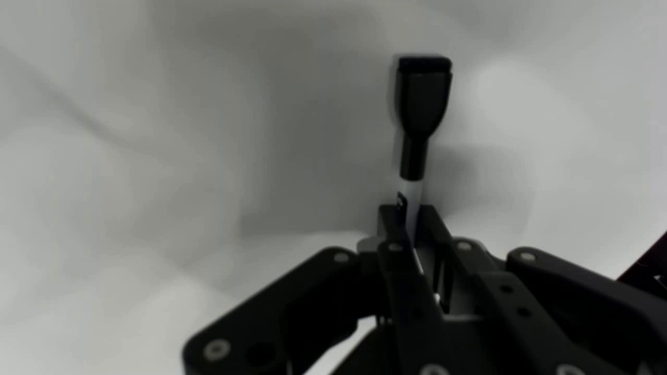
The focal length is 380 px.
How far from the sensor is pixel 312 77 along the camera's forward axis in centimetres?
13.8

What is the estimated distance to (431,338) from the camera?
3.09 inches

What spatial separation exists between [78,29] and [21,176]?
2.58 inches

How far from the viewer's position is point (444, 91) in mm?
139

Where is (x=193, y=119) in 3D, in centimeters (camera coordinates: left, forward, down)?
(5.3, 14.2, -2.6)

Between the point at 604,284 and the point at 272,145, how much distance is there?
117 mm

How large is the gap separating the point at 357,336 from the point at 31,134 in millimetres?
173

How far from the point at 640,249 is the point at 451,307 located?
0.456 ft

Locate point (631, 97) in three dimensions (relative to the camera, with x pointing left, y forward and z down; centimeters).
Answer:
(-11.9, 15.4, -3.6)

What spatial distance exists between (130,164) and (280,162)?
2.29 inches

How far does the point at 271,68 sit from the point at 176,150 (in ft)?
0.162

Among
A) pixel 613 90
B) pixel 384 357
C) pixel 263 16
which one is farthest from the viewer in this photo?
pixel 613 90

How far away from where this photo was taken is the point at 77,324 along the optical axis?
19.1 cm

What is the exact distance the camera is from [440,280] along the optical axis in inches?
5.31

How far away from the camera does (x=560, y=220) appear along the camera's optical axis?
183mm

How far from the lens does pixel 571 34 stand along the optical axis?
0.139 metres

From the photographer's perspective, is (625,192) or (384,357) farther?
(625,192)

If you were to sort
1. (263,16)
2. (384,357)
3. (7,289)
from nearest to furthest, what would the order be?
(384,357) → (263,16) → (7,289)

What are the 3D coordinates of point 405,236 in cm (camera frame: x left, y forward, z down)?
(-2.5, 13.8, 1.8)

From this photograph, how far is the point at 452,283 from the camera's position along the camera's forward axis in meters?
0.123

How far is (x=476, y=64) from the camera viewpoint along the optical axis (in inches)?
5.55

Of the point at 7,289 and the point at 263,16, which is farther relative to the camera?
the point at 7,289

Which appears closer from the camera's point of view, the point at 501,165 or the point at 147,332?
the point at 501,165
